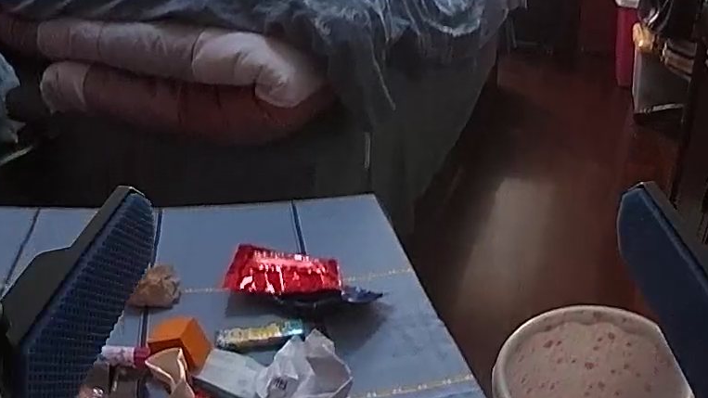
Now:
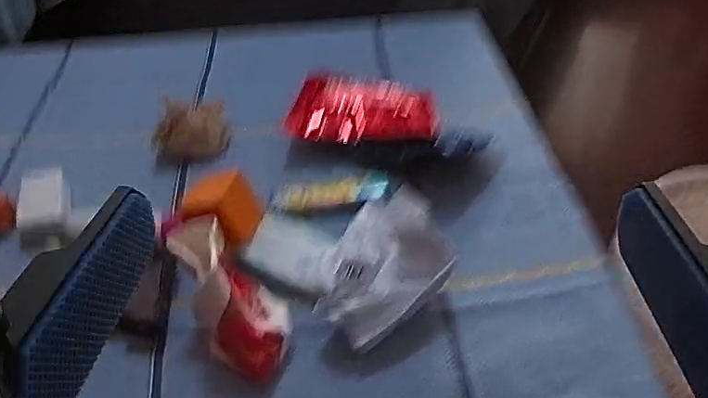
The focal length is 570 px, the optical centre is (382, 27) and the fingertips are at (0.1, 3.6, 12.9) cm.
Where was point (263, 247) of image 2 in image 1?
[211, 372]
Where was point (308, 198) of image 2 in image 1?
[244, 338]
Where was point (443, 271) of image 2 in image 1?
[344, 384]
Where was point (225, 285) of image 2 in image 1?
[189, 393]
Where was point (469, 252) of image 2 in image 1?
[364, 375]
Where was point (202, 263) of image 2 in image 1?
[173, 377]
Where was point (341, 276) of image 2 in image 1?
[272, 388]
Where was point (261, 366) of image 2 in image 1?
out of view
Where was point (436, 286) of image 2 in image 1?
[341, 395]
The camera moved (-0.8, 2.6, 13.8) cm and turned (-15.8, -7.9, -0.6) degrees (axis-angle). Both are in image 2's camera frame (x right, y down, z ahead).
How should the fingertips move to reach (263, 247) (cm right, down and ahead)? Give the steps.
Match in image 1: (211, 372)
Lens distortion: too large to triangulate
Depth by eye ≈ 32.8 cm
Right of the camera ≈ -7.4 cm
Down from the camera ≈ 13.6 cm
From the fingertips = (right, down, depth) − fingertips = (-7.4, 13.6, 32.8) − (0.1, 3.6, 12.9) = (-7.5, 10.0, 19.9) cm
Would closing now pinch that exact spot? no
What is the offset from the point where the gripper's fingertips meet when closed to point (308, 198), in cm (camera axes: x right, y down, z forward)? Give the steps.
Match in image 1: (244, 338)
Lens distortion: too large to triangulate
Depth by eye ≈ 36.8 cm
Right of the camera ≈ -5.0 cm
Down from the camera ≈ 11.5 cm
From the fingertips = (right, down, depth) − fingertips = (-5.0, 11.5, 36.8) − (0.1, 3.6, 12.9) = (-5.1, 7.9, 23.9) cm
Would closing now pinch that exact spot? no
